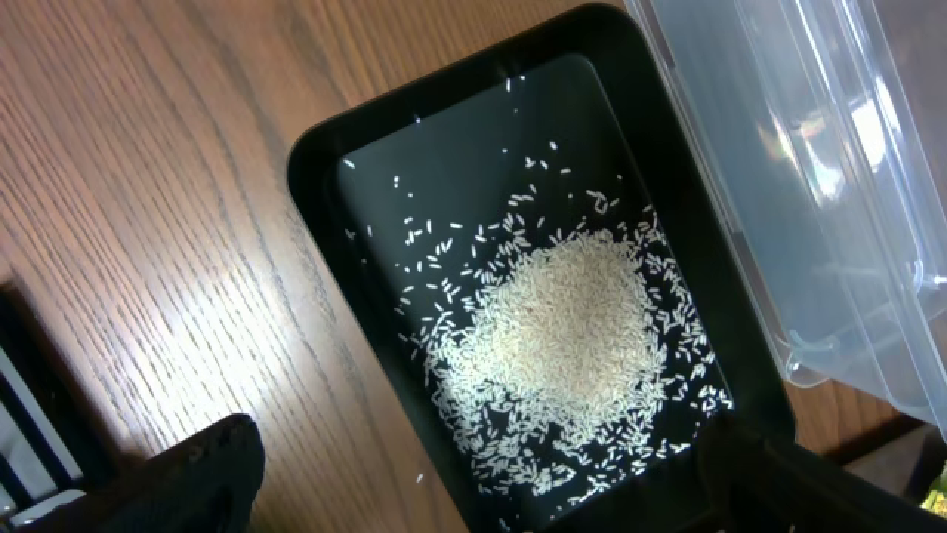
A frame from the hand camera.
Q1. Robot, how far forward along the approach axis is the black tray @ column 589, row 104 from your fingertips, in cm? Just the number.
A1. 21.1

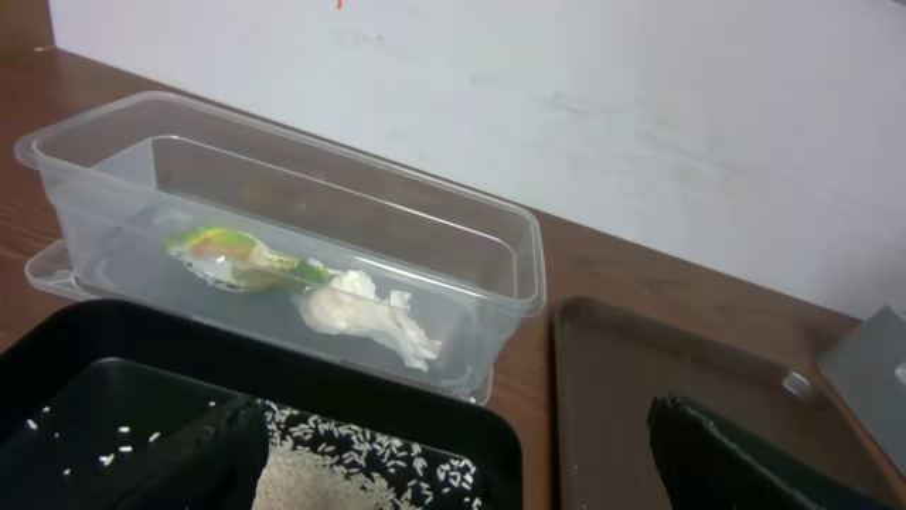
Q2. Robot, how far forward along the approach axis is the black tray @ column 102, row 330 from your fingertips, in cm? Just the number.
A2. 14.5

